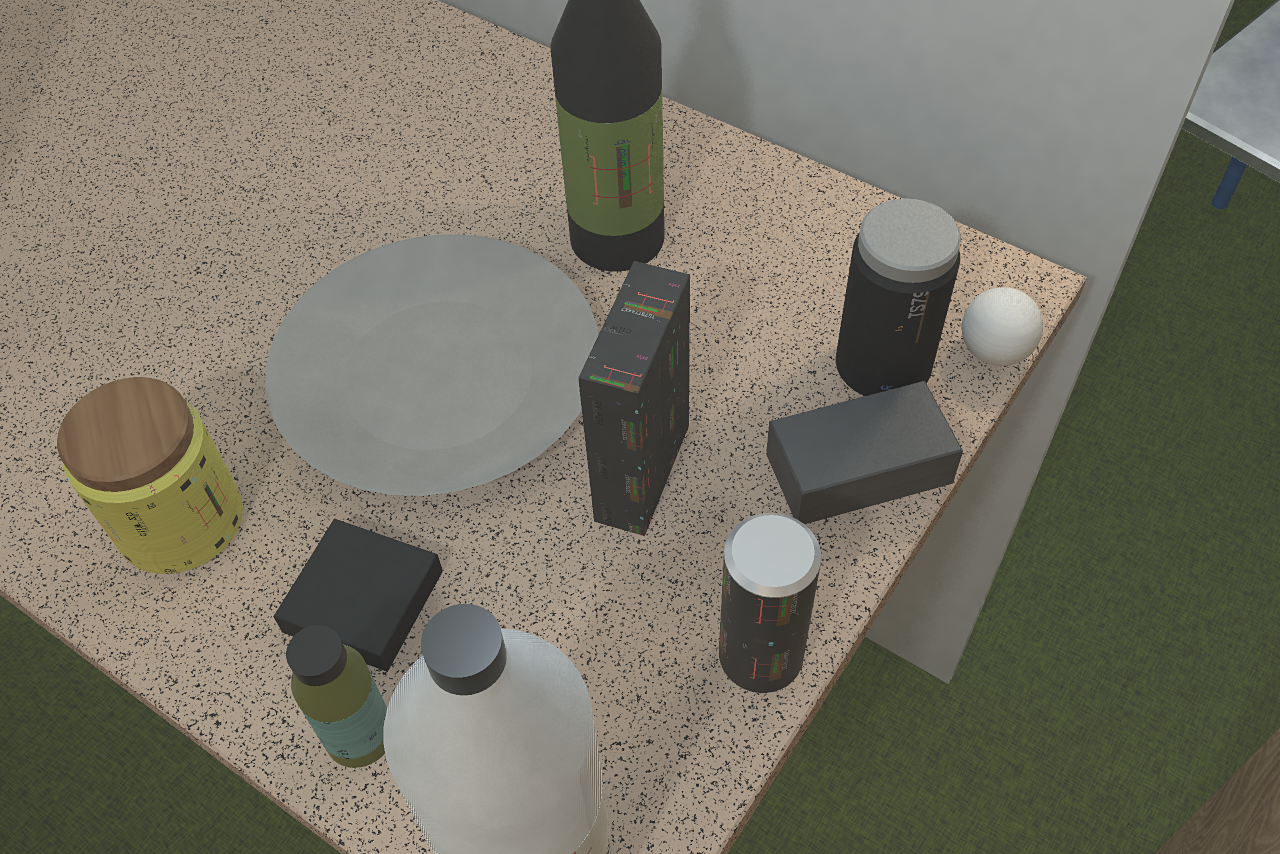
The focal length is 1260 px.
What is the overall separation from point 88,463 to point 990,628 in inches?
53.57

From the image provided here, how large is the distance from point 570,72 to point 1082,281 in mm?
427

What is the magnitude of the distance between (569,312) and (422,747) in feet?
1.622

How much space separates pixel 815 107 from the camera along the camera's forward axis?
113.8 cm

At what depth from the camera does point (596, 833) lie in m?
0.595

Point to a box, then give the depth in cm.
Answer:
[637, 396], 72.1 cm

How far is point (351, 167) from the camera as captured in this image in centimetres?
106.7

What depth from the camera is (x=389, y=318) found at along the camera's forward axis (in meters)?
0.962

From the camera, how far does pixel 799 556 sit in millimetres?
683

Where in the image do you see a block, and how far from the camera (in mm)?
(862,452), 833 mm

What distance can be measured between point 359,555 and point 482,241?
0.285m

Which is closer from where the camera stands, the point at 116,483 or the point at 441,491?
the point at 116,483

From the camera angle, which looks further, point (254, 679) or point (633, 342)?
point (254, 679)

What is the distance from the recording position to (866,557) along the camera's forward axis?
0.835m

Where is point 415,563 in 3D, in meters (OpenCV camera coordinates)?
(-0.145, 0.088, 0.813)

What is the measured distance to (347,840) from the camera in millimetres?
735

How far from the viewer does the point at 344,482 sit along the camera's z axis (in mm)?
851

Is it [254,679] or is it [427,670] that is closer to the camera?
[427,670]

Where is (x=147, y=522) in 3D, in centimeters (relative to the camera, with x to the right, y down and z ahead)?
(-30.7, 5.9, 78.4)
